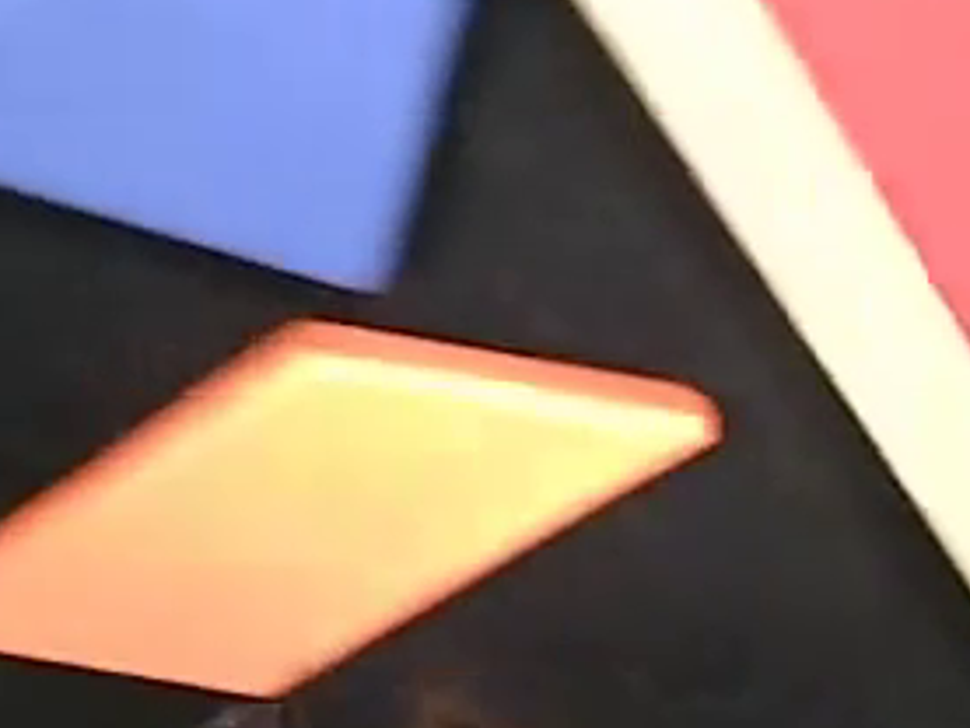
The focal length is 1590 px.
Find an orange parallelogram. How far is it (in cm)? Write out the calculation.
Pixel: (302, 502)
Opposite edges: (219, 371), (373, 638)
Size in the image = sqrt((373 - 219)^2 + (638 - 371)^2) = 308 px
True size ≈ 2.9 cm
Distance = focal length * true size / size in the image = 1590 * 2.9 / 308 = 15.0 cm
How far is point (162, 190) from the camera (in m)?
0.13
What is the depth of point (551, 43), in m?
0.12
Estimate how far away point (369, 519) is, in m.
0.14
